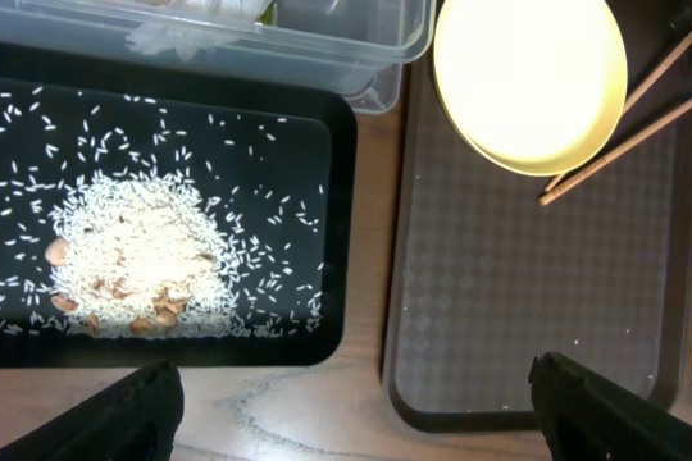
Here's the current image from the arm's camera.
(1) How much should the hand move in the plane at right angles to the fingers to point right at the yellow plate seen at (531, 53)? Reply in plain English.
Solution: In the wrist camera view, aligning the jaws with the yellow plate takes a move of 16 cm to the right and 5 cm up.
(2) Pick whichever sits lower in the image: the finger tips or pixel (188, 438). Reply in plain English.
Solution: Pixel (188, 438) is lower in the image.
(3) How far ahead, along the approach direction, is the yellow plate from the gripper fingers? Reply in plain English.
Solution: The along-axis distance from the fingertips to the yellow plate works out to 32 cm.
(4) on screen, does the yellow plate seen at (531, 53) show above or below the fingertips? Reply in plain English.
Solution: The yellow plate seen at (531, 53) appears above the fingertips in the picture.
